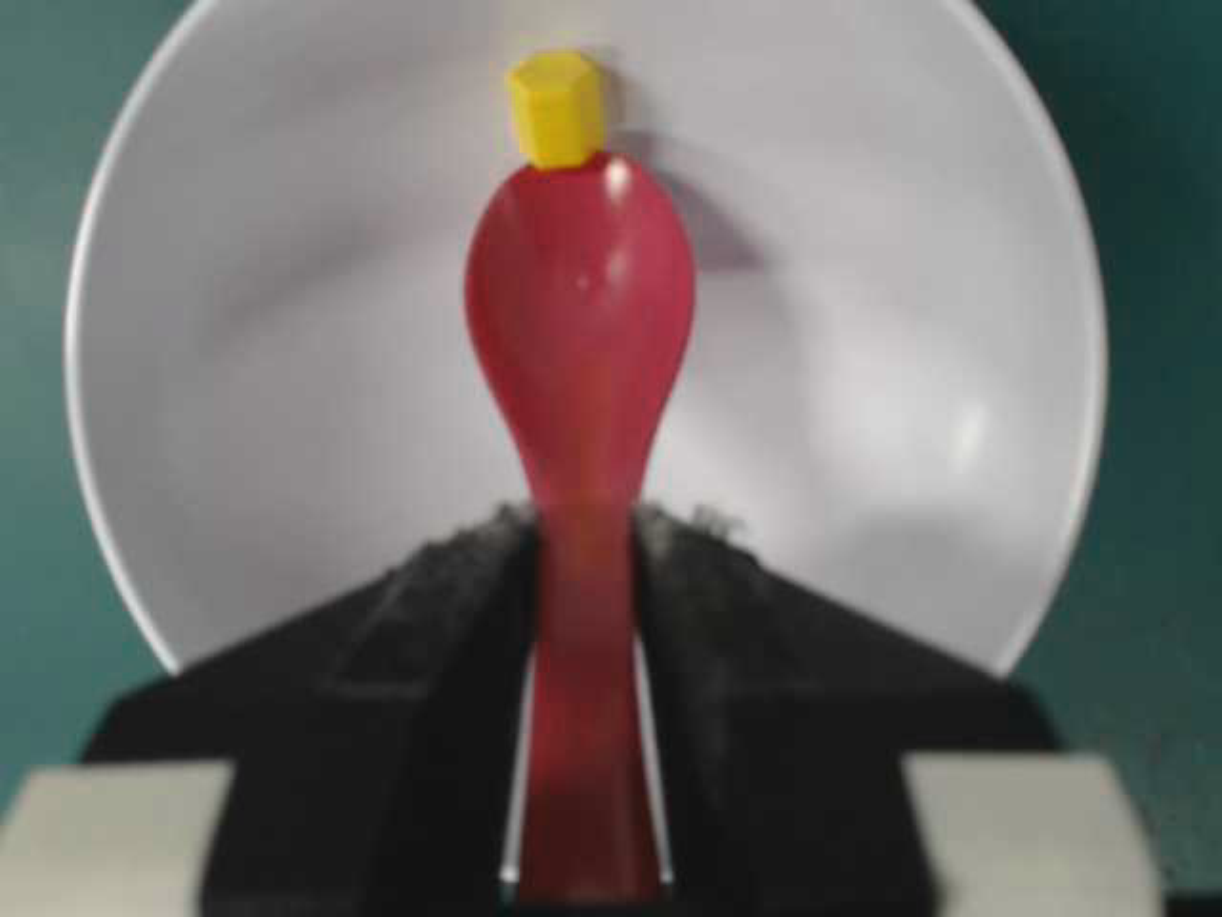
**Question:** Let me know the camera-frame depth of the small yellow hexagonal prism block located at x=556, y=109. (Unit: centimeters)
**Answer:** 18.9 centimeters.

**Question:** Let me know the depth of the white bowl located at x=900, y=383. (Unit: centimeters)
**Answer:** 21.0 centimeters.

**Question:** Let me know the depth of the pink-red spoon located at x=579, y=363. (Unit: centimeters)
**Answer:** 17.6 centimeters.

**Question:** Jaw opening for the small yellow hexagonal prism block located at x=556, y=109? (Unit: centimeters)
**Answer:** 1.5 centimeters.

